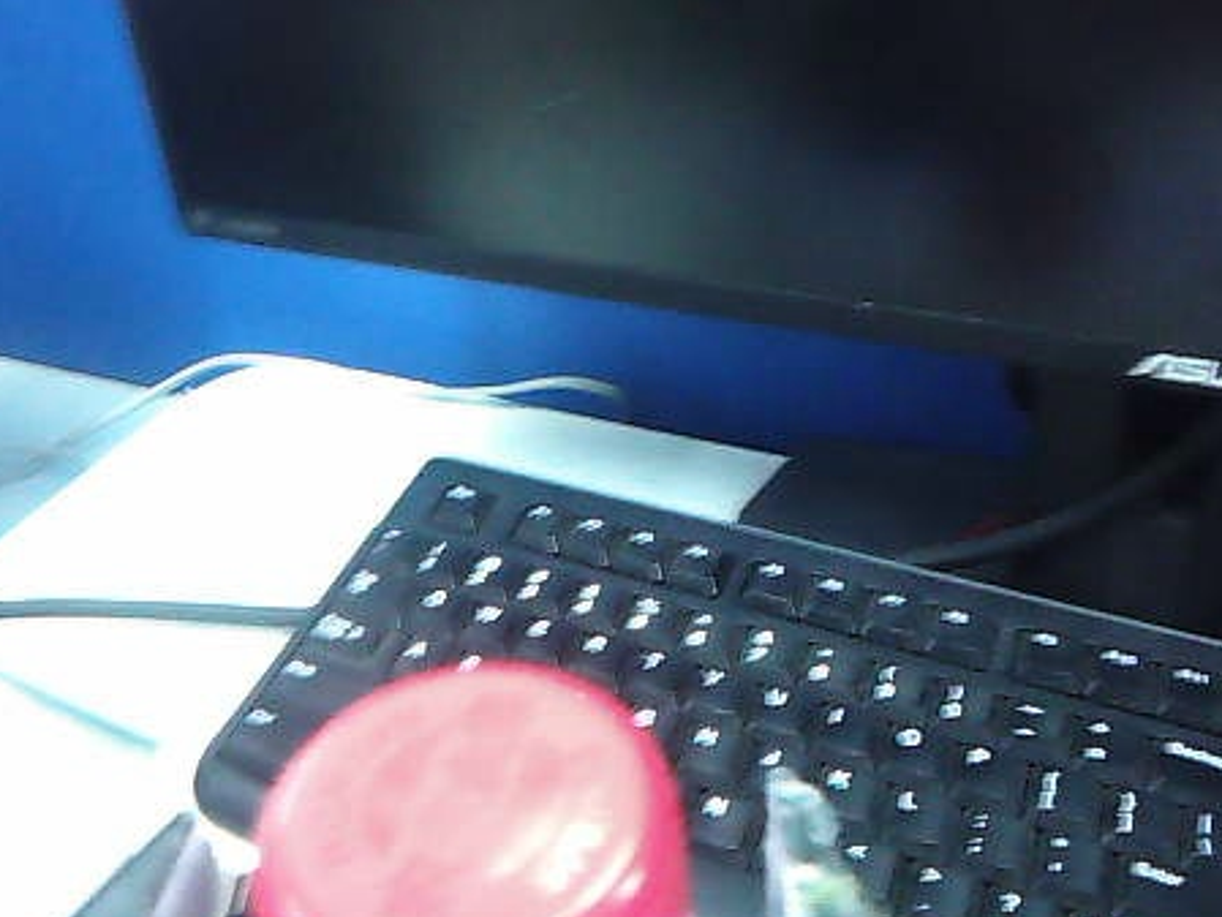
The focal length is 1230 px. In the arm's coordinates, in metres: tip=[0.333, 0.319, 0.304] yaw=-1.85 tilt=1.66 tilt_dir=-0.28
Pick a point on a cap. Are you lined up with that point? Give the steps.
Cap: at (474, 834)
Going straight down, the gripper lands at: (490, 822)
Gap right in the picture ≈ -0.001 m
Gap up in the picture ≈ -0.005 m
Picture right, in the arm's axes = (cos(yaw), sin(yaw)) = (cos(-1.85), sin(-1.85)) = (-0.276, -0.961)
Picture up, in the arm's axes = (-sin(yaw), cos(yaw)) = (0.961, -0.276)
Move = gap right × picture right + gap up × picture up = -0.001 × (-0.276, -0.961) + (-0.005) × (0.961, -0.276) = (-0.005, 0.002) m
New position = tip + move = (0.333, 0.319) + (-0.005, 0.002) = (0.328, 0.321) m
Distance to move = √((-0.005)² + 0.002²) = 0.005 m
Lined up (within 0.02 m)? 0.005 < 0.02, so yes
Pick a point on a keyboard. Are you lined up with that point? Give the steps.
Keyboard: at (1024, 727)
Going straight down, the gripper lands at: (490, 822)
Gap right in the picture ≈ 0.108 m
Gap up in the picture ≈ 0.193 m
Picture right, in the arm's axes = (cos(yaw), sin(yaw)) = (cos(-1.85), sin(-1.85)) = (-0.276, -0.961)
Picture up, in the arm's axes = (-sin(yaw), cos(yaw)) = (0.961, -0.276)
Move = gap right × picture right + gap up × picture up = 0.108 × (-0.276, -0.961) + 0.193 × (0.961, -0.276) = (0.156, -0.157) m
New position = tip + move = (0.333, 0.319) + (0.156, -0.157) = (0.489, 0.162) m
Distance to move = √(0.156² + (-0.157)²) = 0.221 m
Lined up (within 0.02 m)? 0.221 ≥ 0.02, so no
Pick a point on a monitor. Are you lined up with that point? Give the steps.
Monitor: at (806, 17)
Going straight down, the gripper lands at: (490, 822)
Gap right in the picture ≈ 0.052 m
Gap up in the picture ≈ 0.226 m
Picture right, in the arm's axes = (cos(yaw), sin(yaw)) = (cos(-1.85), sin(-1.85)) = (-0.276, -0.961)
Picture up, in the arm's axes = (-sin(yaw), cos(yaw)) = (0.961, -0.276)
Move = gap right × picture right + gap up × picture up = 0.052 × (-0.276, -0.961) + 0.226 × (0.961, -0.276) = (0.203, -0.112) m
New position = tip + move = (0.333, 0.319) + (0.203, -0.112) = (0.536, 0.207) m
Distance to move = √(0.203² + (-0.112)²) = 0.232 m
Lined up (within 0.02 m)? 0.232 ≥ 0.02, so no
